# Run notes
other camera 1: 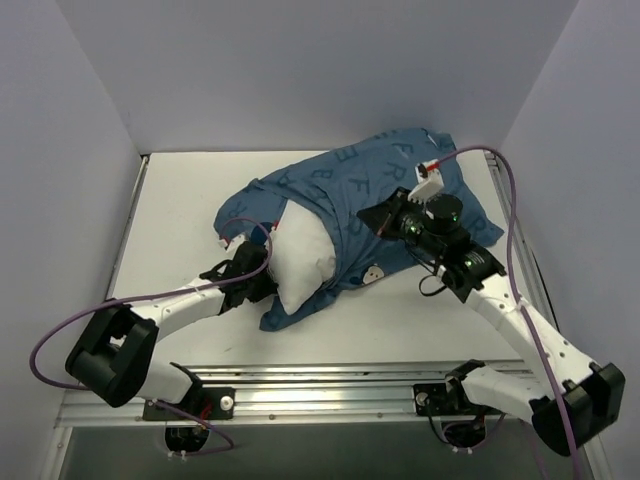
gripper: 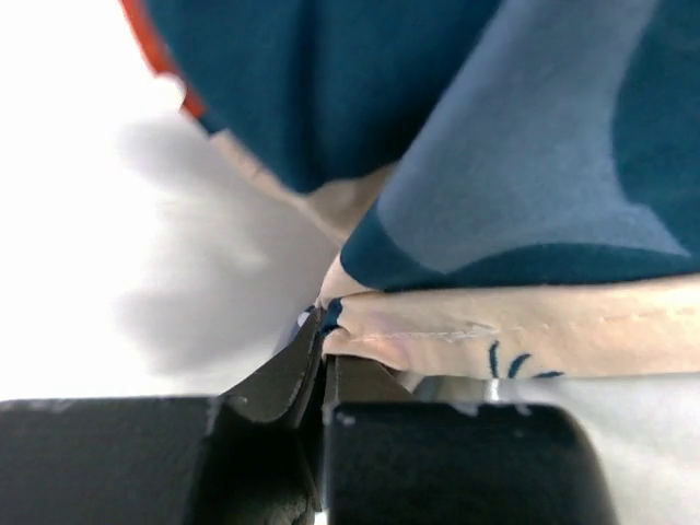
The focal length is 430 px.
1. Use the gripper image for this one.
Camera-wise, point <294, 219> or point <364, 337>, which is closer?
point <364, 337>
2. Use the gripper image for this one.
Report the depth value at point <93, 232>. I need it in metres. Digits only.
0.135
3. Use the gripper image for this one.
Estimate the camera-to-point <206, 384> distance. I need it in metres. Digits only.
0.169
